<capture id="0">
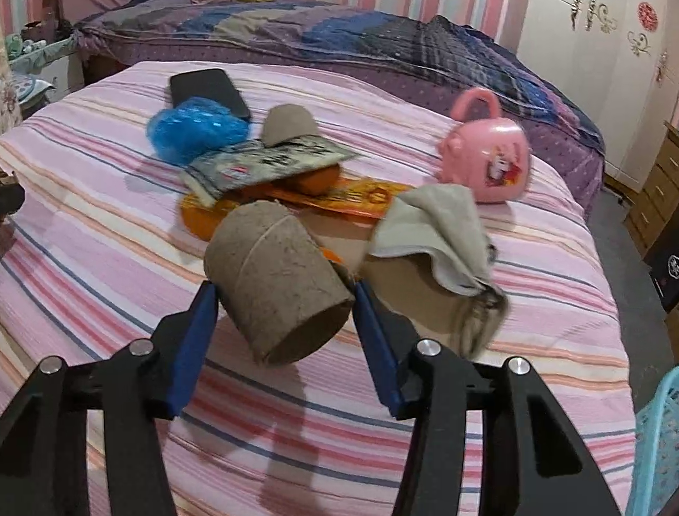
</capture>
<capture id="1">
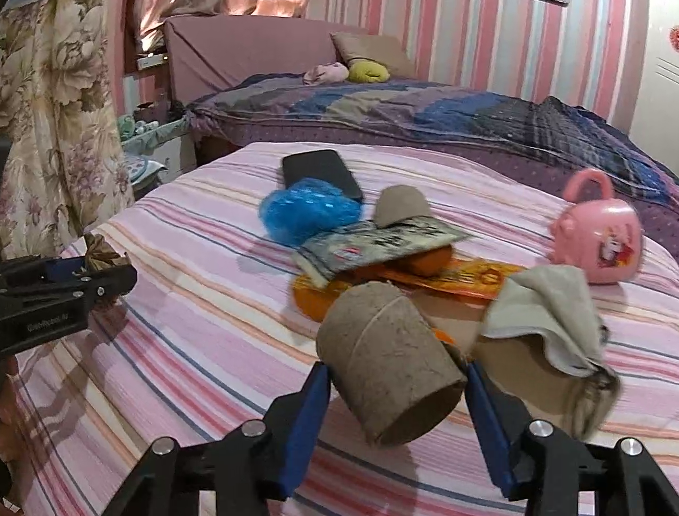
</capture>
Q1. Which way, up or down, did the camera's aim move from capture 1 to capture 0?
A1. down

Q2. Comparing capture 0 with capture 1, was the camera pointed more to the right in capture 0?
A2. yes

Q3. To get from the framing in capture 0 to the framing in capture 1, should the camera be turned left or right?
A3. left

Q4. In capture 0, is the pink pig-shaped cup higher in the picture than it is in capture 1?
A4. yes

